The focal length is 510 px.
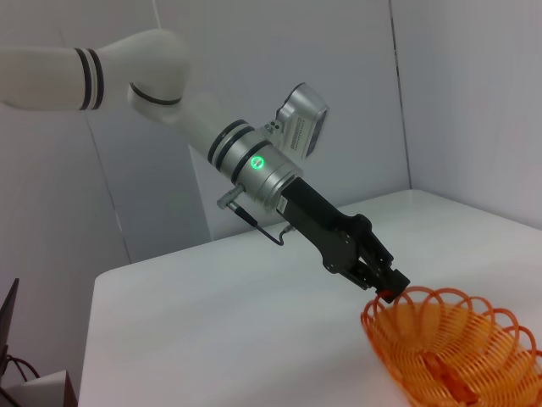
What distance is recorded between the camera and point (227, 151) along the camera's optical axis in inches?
18.42

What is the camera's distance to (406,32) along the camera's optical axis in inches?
34.78

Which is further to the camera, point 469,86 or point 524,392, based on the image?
point 469,86

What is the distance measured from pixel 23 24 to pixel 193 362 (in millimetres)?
886

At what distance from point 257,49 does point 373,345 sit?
1.905ft

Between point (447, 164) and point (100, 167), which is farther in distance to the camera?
point (100, 167)

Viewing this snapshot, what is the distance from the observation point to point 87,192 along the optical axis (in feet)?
4.018

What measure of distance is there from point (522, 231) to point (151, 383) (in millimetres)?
511

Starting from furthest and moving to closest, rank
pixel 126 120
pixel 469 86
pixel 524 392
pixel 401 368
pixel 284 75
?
1. pixel 126 120
2. pixel 284 75
3. pixel 469 86
4. pixel 401 368
5. pixel 524 392

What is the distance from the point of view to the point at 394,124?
3.165ft

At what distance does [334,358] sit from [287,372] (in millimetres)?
46

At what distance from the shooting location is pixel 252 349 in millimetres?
529

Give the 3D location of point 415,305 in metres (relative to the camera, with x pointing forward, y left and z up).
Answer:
(0.485, -0.131, -0.095)

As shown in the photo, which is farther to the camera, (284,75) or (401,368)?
(284,75)

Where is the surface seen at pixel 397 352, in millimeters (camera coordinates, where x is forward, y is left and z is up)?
(456, -108, -130)

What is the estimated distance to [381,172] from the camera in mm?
982

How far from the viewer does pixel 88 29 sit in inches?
43.14

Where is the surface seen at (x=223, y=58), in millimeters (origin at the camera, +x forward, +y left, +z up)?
(853, 87, 242)

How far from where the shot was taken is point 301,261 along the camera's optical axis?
0.735 meters

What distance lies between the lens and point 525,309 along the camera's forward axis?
510mm

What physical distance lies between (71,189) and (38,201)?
7.8 cm

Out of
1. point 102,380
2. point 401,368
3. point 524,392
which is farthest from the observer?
point 102,380

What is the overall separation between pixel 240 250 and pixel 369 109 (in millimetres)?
359
